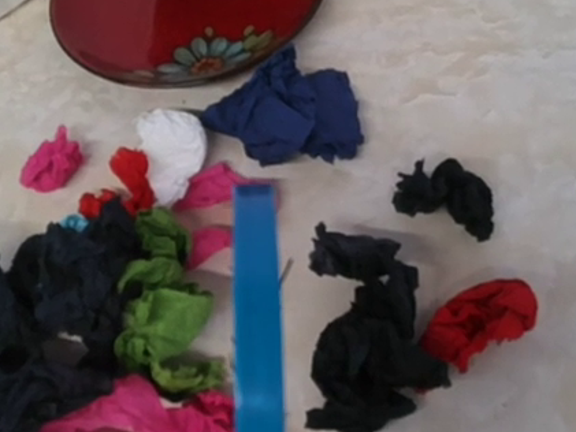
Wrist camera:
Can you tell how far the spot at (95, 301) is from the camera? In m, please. 0.261m.
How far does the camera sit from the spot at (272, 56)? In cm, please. 32.4cm.
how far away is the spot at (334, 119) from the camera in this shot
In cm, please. 32.5cm.
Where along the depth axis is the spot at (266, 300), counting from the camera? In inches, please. 5.5in.
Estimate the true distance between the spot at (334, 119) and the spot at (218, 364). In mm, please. 125mm.
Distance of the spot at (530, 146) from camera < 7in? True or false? False.
